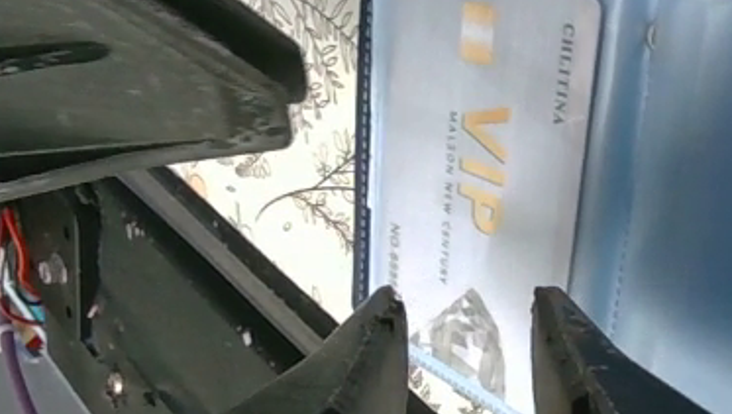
1. Report the depth value at the spot at pixel (32, 358). Use inches. Just the number.
18.0
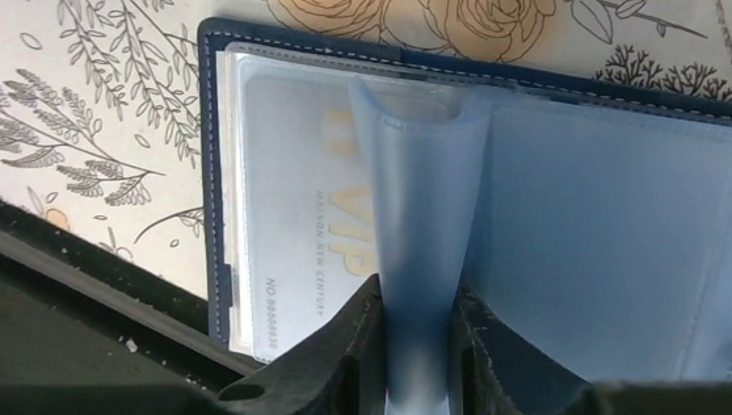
2. Report the depth value at the spot at pixel (219, 238). Use inches. Just the number.
6.9
